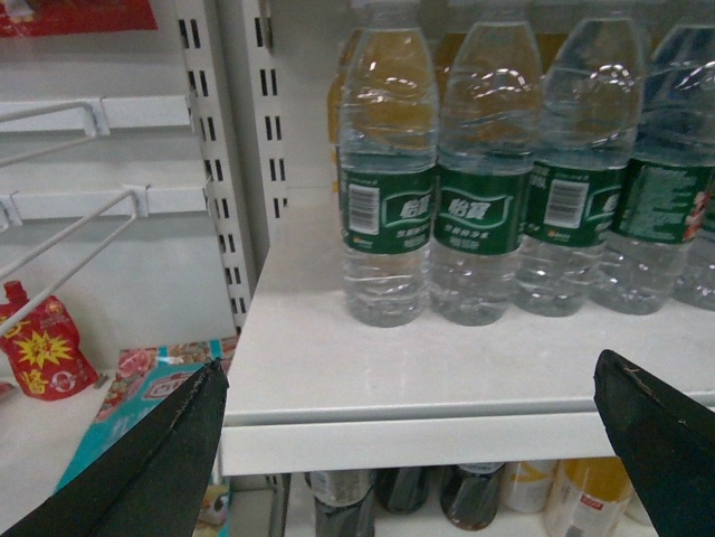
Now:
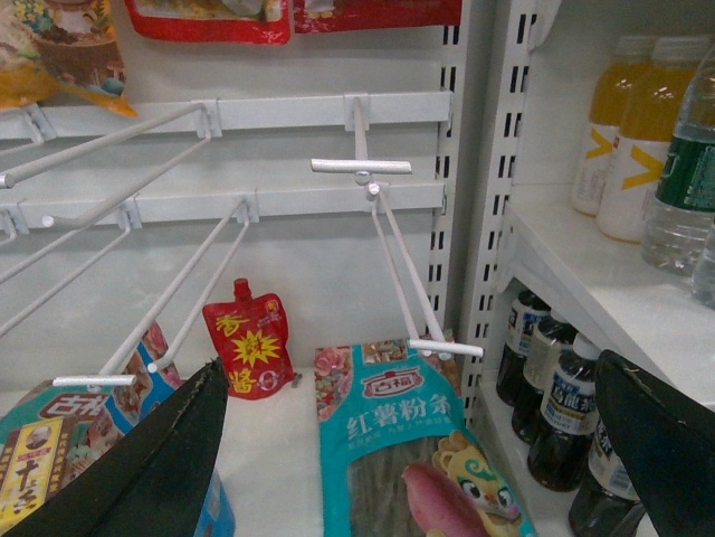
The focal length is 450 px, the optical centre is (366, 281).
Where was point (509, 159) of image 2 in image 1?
[279, 162]
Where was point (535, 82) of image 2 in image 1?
[284, 85]
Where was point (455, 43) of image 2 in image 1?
[197, 47]
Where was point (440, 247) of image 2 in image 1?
[233, 250]
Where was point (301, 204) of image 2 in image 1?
[60, 207]
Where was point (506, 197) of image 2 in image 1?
[285, 200]
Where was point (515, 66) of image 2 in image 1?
[262, 69]
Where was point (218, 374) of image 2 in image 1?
on the gripper
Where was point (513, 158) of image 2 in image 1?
[282, 161]
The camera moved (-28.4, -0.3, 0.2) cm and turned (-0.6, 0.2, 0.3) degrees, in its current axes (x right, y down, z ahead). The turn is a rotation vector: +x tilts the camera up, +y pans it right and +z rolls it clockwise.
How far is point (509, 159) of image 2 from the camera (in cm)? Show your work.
Match in image 1: (279, 162)
Lens distortion: small
Corrected for the turn = (279, 162) rotated by (0.6, -0.2, -0.3) degrees = (276, 157)
Parallax in x = 276 - 509 = -233 px
Pixels from centre = 276 - 366 = -90 px
Depth = (focal length * move right - pixels from centre * move ahead) / parallax = (450 * (-28.4) - (-90) * 0.2) / (-233) = (-12780 - (-18)) / (-233) = -12762 / (-233) = 54.8 cm
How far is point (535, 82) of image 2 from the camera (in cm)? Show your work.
Match in image 1: (284, 85)
Lens distortion: small
Corrected for the turn = (284, 85) rotated by (0.6, -0.2, -0.3) degrees = (281, 80)
Parallax in x = 281 - 535 = -254 px
Pixels from centre = 281 - 366 = -85 px
Depth = (focal length * move right - pixels from centre * move ahead) / parallax = (450 * (-28.4) - (-85) * 0.2) / (-254) = (-12780 - (-17)) / (-254) = -12763 / (-254) = 50.2 cm
